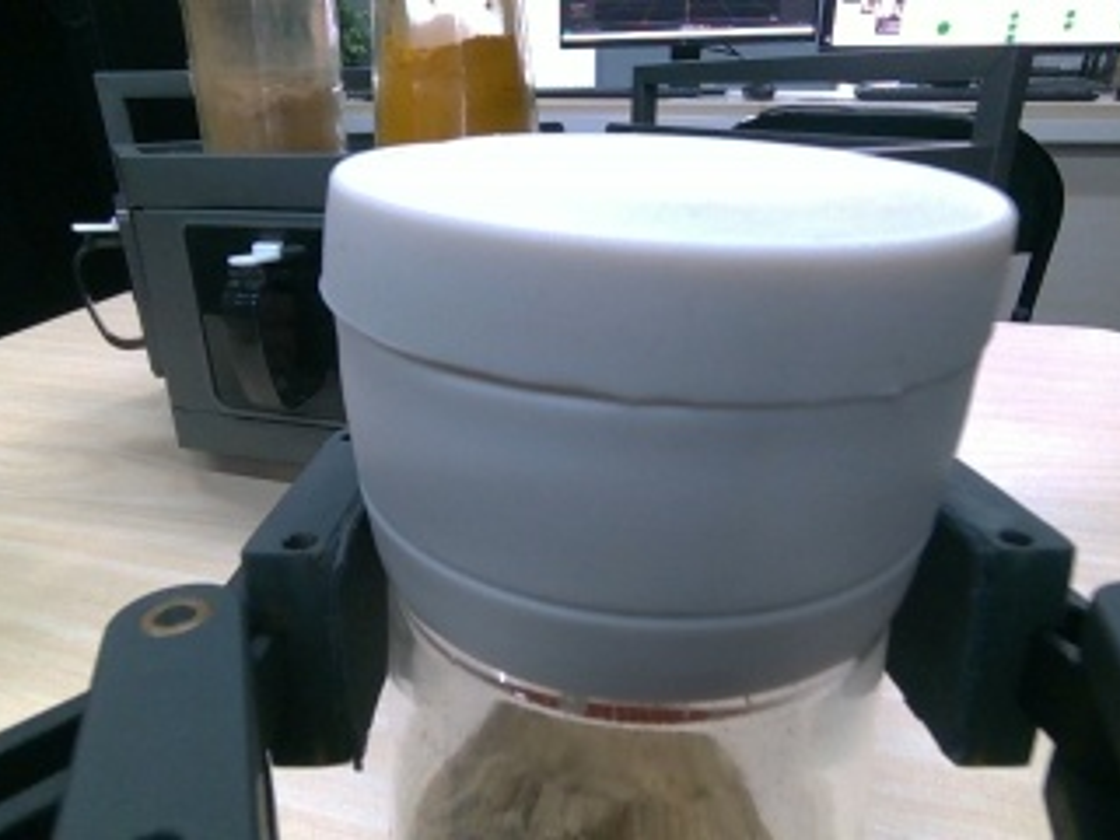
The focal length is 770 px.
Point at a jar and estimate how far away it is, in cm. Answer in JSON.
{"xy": [453, 92], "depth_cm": 29.3}
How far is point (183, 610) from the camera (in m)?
0.07
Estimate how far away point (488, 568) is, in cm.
6.5
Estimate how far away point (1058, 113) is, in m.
1.38
